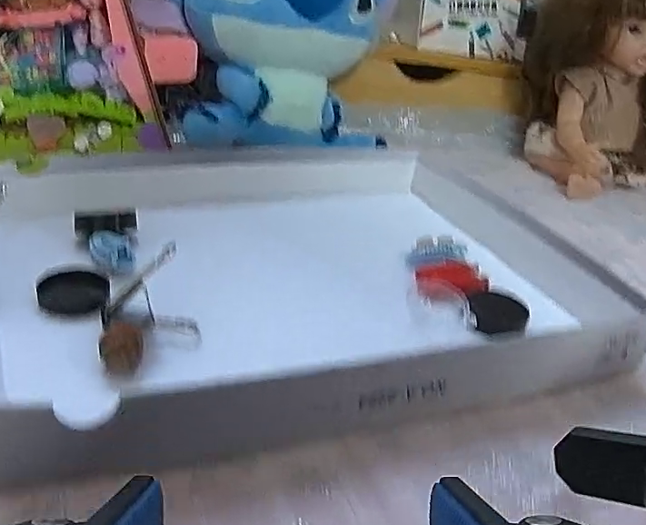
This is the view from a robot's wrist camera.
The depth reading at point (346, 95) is six hundred eleven millimetres.
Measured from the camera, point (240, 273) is three hundred forty millimetres away.
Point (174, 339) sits two hundred seventy-eight millimetres from the camera.
